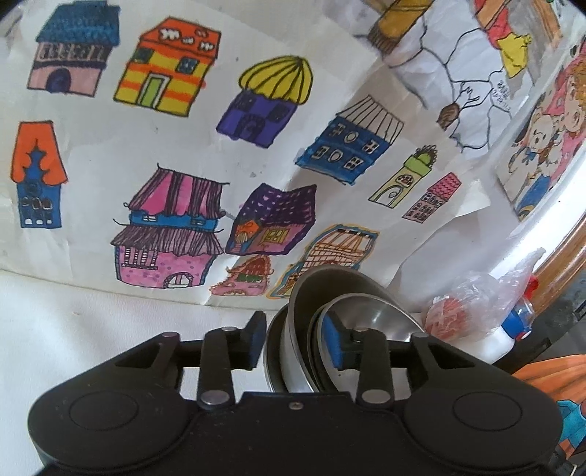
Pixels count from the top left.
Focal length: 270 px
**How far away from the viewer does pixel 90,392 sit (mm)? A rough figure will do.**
49 millimetres

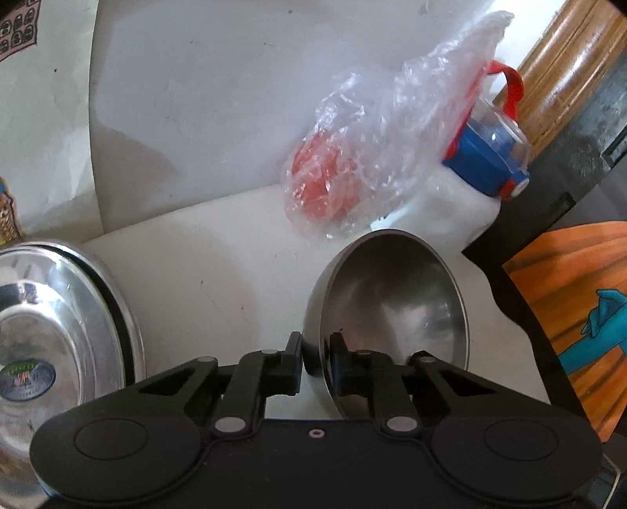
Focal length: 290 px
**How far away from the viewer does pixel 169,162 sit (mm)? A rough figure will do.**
175 millimetres

